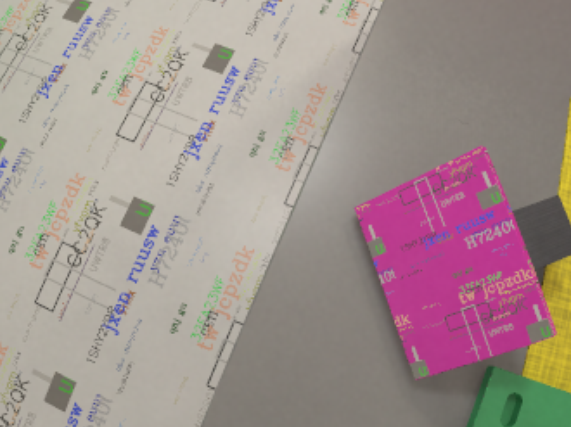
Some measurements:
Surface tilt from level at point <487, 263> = 41°
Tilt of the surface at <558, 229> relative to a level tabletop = 0°
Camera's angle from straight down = 15°
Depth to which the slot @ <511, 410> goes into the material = 1 centimetre
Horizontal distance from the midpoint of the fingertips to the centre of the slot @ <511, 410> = 16 centimetres
